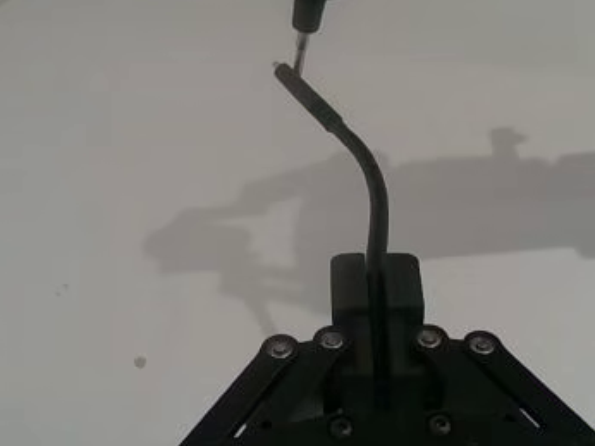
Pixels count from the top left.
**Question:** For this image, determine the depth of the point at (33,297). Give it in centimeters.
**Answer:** 33.4 centimeters.

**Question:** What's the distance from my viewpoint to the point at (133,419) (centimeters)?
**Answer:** 27.5 centimeters.

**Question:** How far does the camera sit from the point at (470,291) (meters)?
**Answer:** 0.269 meters.

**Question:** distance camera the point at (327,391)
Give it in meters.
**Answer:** 0.141 meters.

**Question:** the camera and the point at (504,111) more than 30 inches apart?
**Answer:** Nope.

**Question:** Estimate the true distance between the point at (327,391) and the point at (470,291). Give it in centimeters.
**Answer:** 14.3 centimeters.

